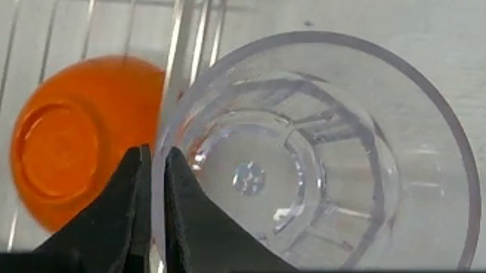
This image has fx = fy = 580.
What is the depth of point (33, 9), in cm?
41.7
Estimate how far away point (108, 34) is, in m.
0.386
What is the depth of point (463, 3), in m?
0.298
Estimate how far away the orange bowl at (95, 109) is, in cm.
30.9
